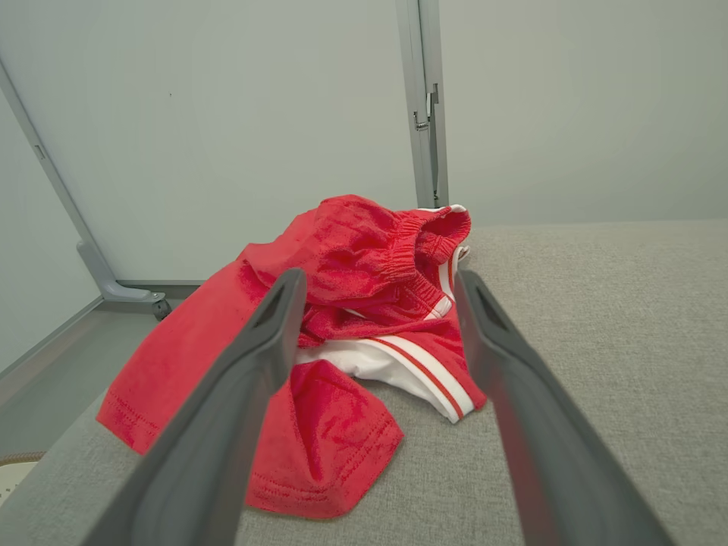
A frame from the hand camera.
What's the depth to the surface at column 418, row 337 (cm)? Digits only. 23.6
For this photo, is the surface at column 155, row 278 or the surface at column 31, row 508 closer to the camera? surface at column 31, row 508
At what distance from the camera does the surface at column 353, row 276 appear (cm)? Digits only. 24.0
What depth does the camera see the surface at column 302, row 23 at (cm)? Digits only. 60.6
